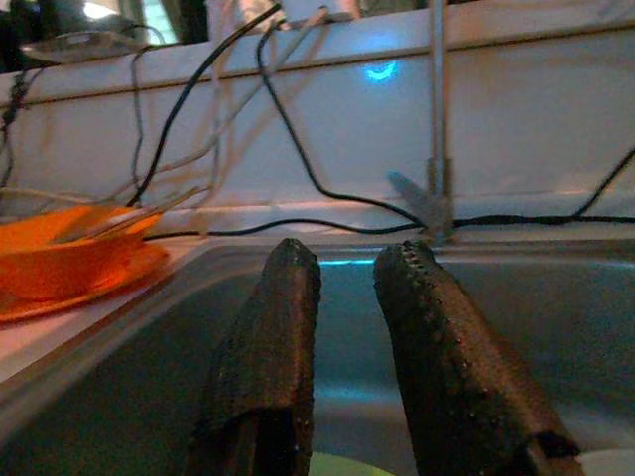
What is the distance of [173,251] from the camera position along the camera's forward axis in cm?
46.8

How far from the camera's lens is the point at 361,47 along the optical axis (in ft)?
1.344

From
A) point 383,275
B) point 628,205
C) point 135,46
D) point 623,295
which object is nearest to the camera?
point 383,275

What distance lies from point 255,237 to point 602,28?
0.409 m

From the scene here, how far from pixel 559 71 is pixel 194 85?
38.7 cm

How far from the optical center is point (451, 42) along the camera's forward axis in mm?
390

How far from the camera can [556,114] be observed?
397 mm

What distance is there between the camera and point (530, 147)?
0.413 metres

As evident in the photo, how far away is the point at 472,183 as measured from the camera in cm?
43.6

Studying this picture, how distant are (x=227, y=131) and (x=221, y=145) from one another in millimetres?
19

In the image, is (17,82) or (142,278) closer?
(142,278)

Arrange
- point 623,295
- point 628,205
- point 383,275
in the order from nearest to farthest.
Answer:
point 383,275
point 623,295
point 628,205

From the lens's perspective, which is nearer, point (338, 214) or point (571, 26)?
point (571, 26)

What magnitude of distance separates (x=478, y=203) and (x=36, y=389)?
0.413m

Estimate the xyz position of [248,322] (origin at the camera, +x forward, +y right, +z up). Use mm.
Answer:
(68, -12, -15)

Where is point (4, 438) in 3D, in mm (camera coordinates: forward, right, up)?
(203, -160, -105)

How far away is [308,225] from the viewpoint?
48.7cm

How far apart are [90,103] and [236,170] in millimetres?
215

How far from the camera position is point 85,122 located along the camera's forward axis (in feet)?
1.703

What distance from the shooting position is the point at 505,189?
43.0 centimetres

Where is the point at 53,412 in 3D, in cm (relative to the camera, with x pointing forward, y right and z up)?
(22.9, -15.3, -10.4)

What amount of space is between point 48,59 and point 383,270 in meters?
0.555

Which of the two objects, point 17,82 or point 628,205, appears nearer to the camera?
point 628,205
